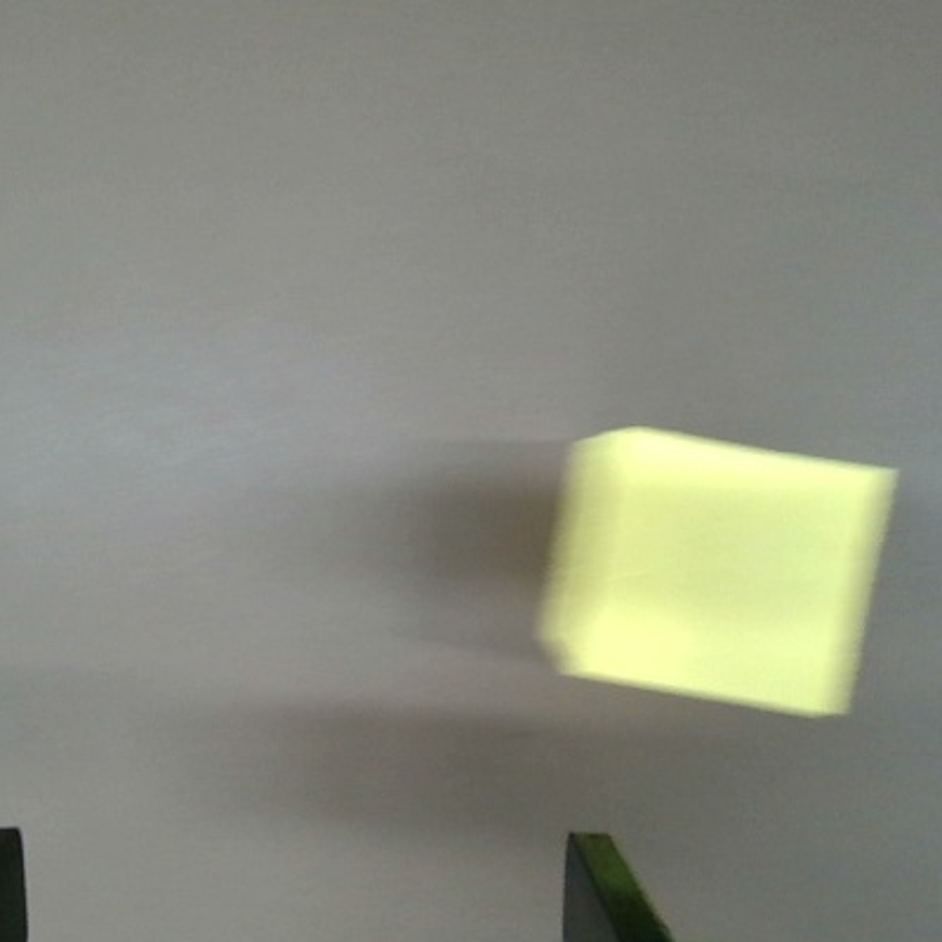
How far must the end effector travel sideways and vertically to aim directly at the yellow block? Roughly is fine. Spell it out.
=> ten centimetres right and five centimetres up
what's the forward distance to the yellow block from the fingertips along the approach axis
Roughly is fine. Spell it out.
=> six centimetres
